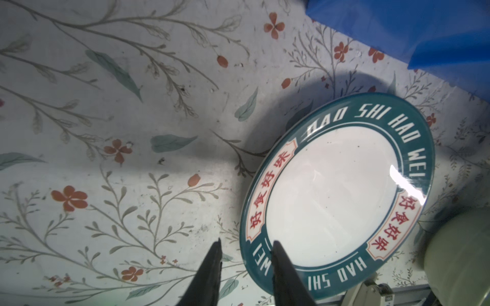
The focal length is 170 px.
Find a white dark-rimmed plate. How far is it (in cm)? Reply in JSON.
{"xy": [335, 198], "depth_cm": 17.3}
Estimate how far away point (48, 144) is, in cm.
10.7
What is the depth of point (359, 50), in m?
0.139
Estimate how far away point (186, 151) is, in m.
0.129
